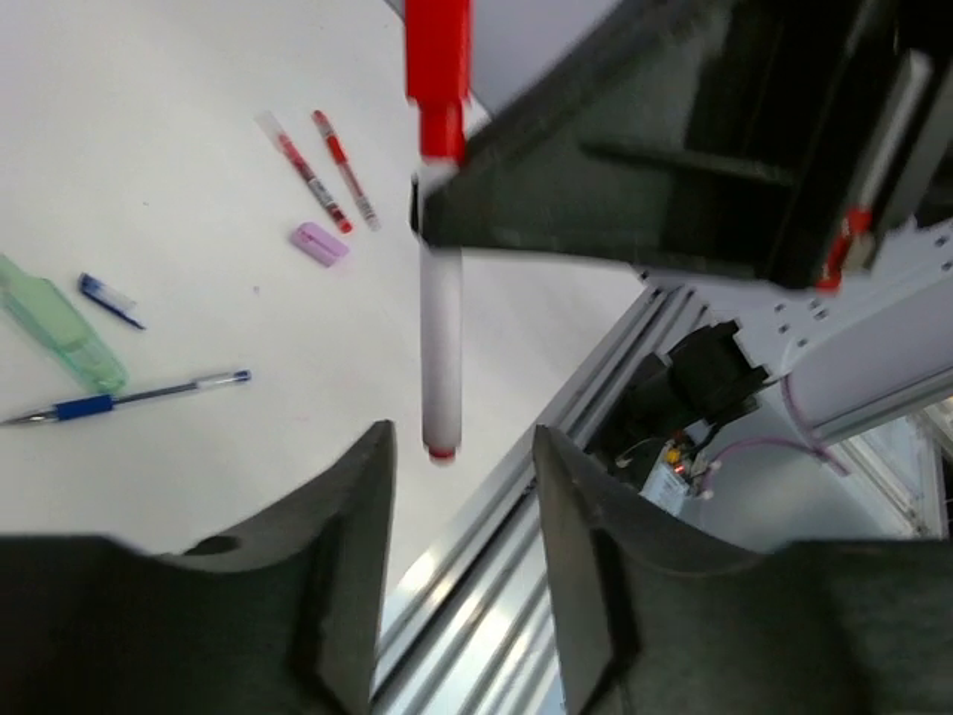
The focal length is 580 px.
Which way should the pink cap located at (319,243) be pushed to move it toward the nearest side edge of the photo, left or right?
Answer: left
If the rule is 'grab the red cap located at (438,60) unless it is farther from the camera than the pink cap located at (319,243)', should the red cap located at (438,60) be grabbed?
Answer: yes
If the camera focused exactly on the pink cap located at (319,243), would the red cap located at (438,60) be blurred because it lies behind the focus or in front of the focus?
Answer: in front of the focus
